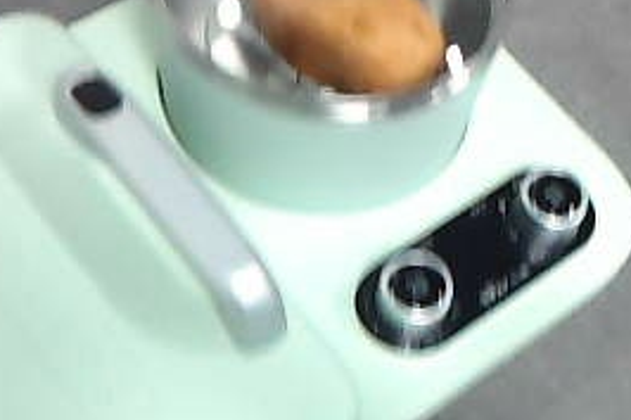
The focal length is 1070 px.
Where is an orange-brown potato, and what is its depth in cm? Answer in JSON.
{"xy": [359, 36], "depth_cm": 45.6}
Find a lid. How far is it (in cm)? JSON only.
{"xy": [20, 352], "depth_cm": 42.1}
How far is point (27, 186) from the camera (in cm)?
45.2
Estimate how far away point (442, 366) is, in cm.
47.9
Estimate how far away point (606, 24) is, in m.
0.652
